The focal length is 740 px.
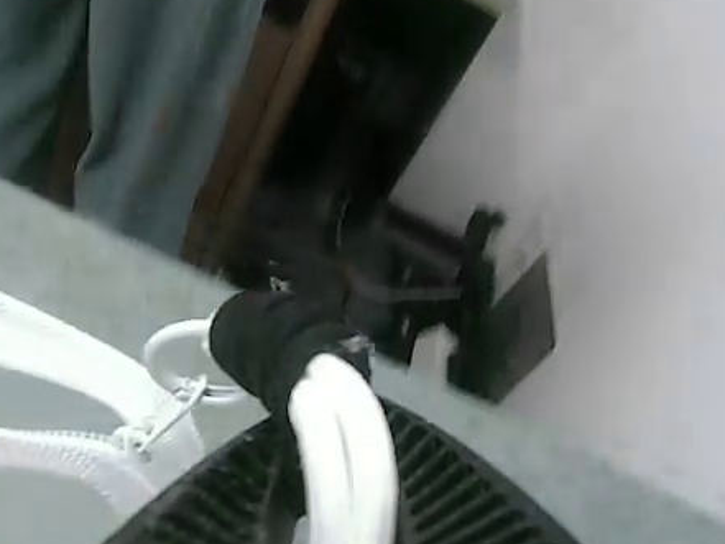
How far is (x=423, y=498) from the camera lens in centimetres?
9.9

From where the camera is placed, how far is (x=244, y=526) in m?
0.094

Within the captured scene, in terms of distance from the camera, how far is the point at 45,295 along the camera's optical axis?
46.5 centimetres

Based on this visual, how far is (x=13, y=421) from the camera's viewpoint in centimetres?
41.7

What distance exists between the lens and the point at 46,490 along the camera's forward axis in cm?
38.7

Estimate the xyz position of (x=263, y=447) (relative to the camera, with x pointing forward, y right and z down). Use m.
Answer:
(0.111, -0.015, 0.026)

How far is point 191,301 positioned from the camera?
50.8 cm

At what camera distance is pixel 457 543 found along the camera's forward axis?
91 millimetres

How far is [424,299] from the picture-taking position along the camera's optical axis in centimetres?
169.7

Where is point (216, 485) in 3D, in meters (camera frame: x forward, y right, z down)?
(0.103, -0.020, 0.029)

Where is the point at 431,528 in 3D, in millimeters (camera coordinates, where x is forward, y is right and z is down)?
(94, 9, 33)

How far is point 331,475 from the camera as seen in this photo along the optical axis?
0.103 m
